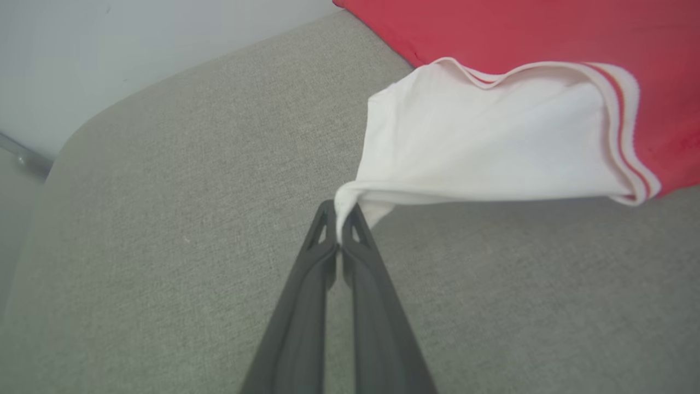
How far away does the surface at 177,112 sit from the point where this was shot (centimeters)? That's 28.1 cm.
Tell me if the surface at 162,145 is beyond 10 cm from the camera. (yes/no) yes
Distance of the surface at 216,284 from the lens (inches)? The depth is 6.8 in.
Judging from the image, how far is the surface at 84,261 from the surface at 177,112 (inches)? About 6.4 in, straight-line.
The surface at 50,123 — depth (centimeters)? It's about 50.2 cm away.
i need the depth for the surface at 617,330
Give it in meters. 0.129 m or so.
